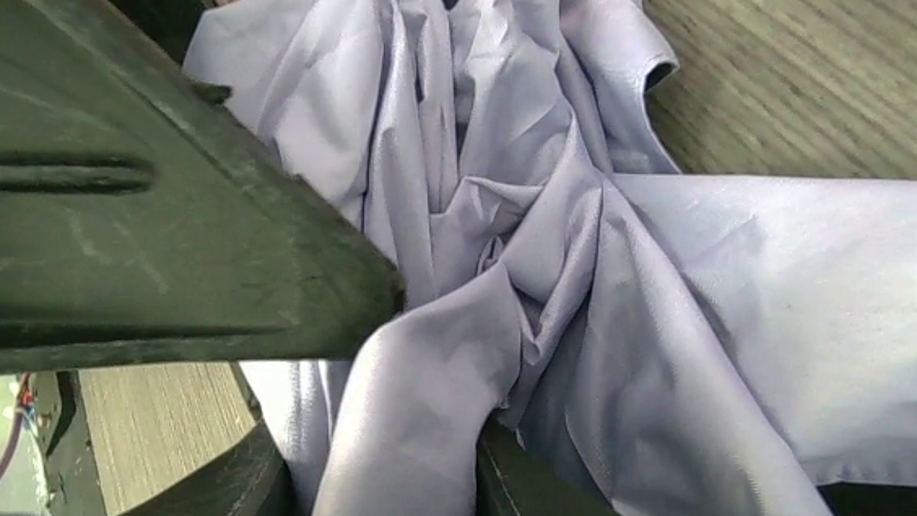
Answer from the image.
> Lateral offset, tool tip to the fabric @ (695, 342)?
right: 4.8 cm
